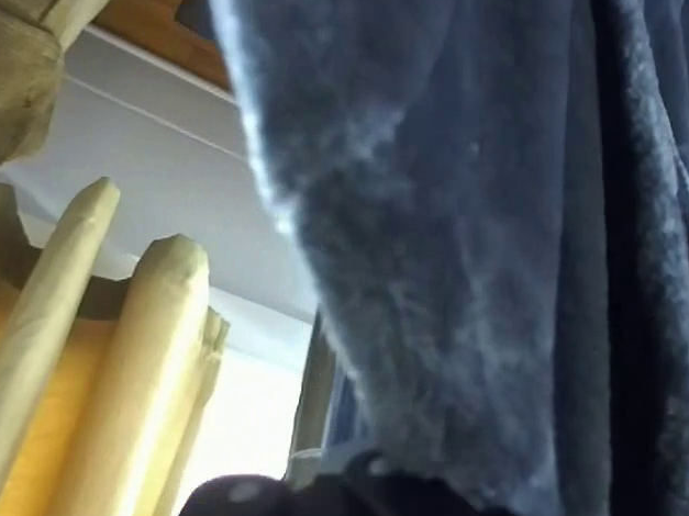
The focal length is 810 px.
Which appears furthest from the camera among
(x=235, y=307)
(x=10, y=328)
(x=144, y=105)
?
(x=144, y=105)

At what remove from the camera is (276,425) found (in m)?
1.254

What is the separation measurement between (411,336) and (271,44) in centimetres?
4.7

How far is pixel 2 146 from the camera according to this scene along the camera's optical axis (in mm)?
1091

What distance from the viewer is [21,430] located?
2.874 ft

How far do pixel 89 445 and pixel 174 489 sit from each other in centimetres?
13.6

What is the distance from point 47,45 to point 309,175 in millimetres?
1005

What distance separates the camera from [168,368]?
41.13 inches

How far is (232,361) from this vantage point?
4.175ft

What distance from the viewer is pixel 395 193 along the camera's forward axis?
0.127m

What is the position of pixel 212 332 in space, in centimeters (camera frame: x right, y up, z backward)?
(-18.6, -10.9, -121.1)

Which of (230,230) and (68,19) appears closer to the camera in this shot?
(68,19)

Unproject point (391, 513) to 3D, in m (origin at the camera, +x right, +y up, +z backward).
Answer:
(0.006, -0.034, -0.106)

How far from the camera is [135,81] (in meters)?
1.649

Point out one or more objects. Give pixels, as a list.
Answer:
- robe (457,203)

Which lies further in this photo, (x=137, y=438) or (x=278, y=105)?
(x=137, y=438)

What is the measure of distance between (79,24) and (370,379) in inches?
42.85

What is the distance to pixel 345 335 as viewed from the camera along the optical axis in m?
0.123
